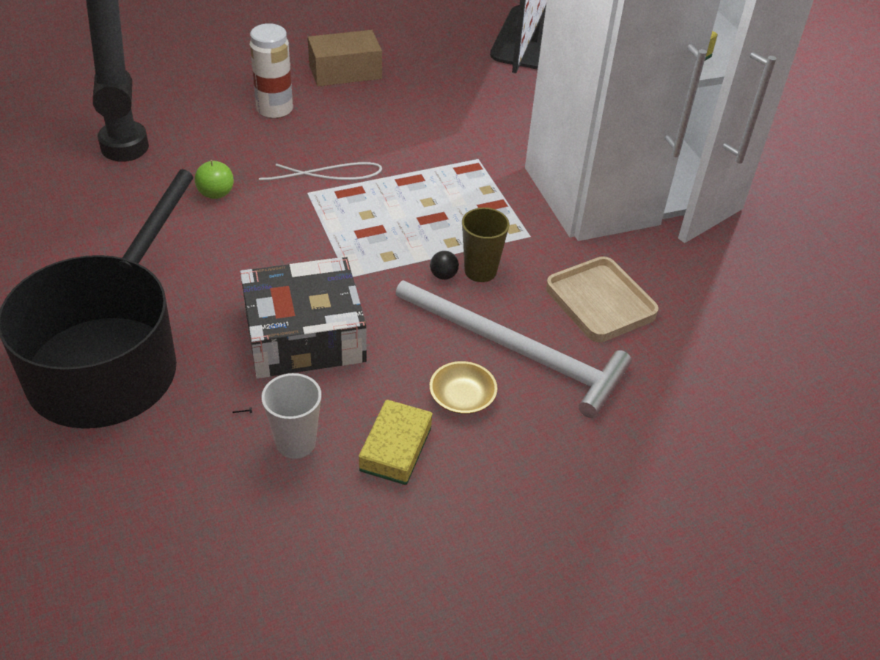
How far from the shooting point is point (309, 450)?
4.033 ft

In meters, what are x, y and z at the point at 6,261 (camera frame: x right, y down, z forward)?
(-0.631, -0.100, 1.451)

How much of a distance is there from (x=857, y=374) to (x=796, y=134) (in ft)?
1.887

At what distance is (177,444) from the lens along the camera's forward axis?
1.236 m

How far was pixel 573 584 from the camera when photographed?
3.695ft

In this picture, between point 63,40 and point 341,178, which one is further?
point 63,40

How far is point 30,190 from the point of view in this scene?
1.567 meters

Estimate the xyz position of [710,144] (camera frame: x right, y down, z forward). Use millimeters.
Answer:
(386, -264, 1418)

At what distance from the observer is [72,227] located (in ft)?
4.953

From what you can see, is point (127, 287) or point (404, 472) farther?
point (127, 287)

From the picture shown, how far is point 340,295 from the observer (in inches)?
52.34

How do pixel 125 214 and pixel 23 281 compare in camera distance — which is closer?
pixel 23 281

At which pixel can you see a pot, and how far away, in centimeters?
(94, 330), 135.9 centimeters

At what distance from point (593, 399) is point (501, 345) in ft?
0.515

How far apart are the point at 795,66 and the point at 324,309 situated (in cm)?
115.7

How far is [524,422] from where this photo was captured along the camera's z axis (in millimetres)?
1286

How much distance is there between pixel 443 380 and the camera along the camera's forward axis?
1320 mm

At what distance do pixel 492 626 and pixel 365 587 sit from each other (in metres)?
0.147

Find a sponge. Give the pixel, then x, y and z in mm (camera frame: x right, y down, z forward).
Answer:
(395,442), at (-54, 137, 1215)
